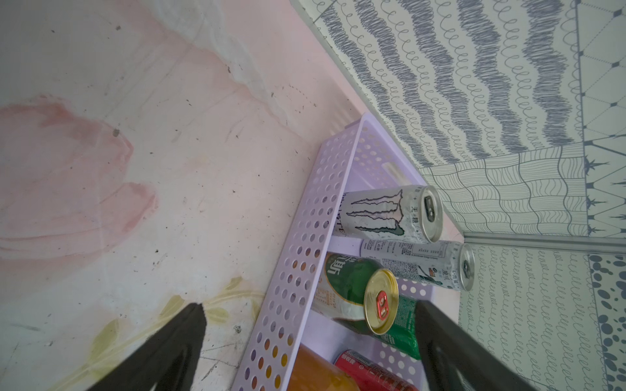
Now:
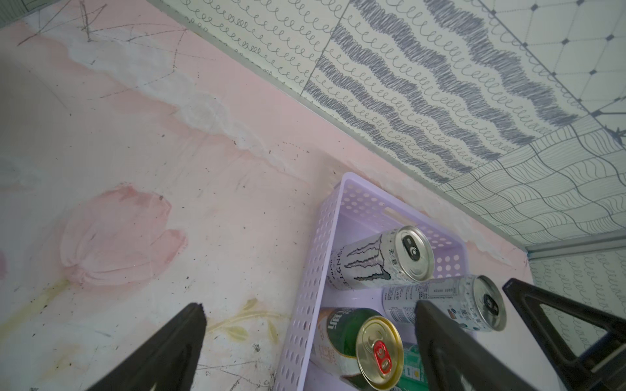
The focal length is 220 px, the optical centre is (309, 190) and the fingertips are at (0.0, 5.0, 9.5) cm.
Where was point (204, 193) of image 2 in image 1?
[183, 137]
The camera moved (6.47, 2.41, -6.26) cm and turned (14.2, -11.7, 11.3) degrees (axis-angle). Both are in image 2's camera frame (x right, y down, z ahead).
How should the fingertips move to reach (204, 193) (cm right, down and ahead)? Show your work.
Match in image 1: (183, 137)
Lens distortion: small
With the camera's turn undone = (183, 137) rotated by (-14.2, 11.7, -11.3) degrees = (236, 213)
Parallax in x = 236 - 204 = 32 px
Pixels from centre = 236 - 309 = -73 px
Depth = (focal length * move right - pixels from centre * move ahead) / parallax = (220 * 6.47 - (-73) * (-6.26)) / 32 = (1423.4 - 456.98) / 32 = 966.42 / 32 = 30.2 cm
Right of the camera = (x - centre x) * depth / focal length = (204 - 309) * 30.2 / 220 = -14.4 cm
Down from the camera = (y - centre y) * depth / focal length = (193 - 190) * 30.2 / 220 = 0.4 cm
From the fingertips = (right, down, depth) - fingertips = (-14.4, 0.4, 30.2) - (0.0, 5.0, 9.5) = (-14.4, -4.6, 20.7) cm
Between the fingers? no
